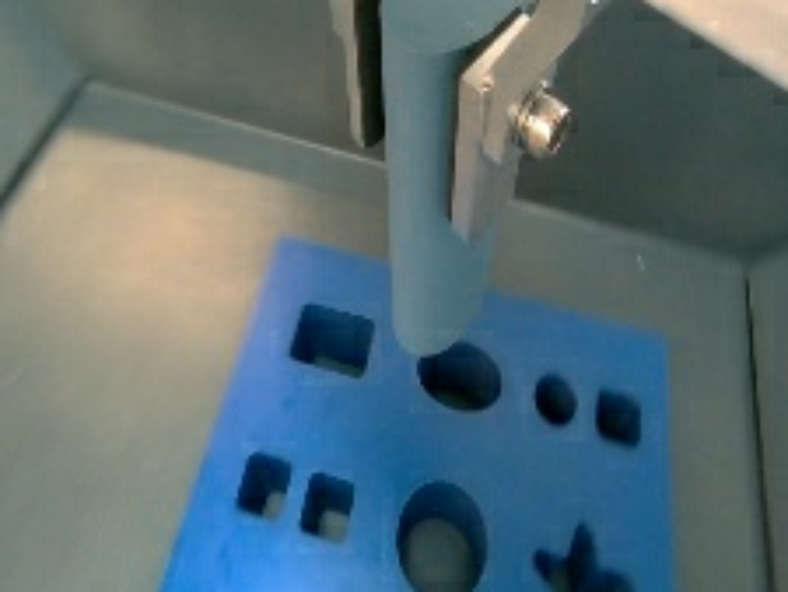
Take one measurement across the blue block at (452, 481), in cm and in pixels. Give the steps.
Real size ≈ 23.2 cm
Opposite edges: (197, 481), (667, 481)
Apparent size = 667 − 197 = 470 px
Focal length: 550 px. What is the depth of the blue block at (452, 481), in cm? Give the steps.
Depth = focal length × real size ÷ apparent size = 550 × 23.2 ÷ 470 = 27.1 cm
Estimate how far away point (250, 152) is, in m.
0.43
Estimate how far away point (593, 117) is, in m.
0.36
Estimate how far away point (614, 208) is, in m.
0.39
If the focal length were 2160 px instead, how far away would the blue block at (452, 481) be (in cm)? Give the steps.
Depth = focal length × real size ÷ apparent size = 2160 × 23.2 ÷ 470 = 106.6 cm
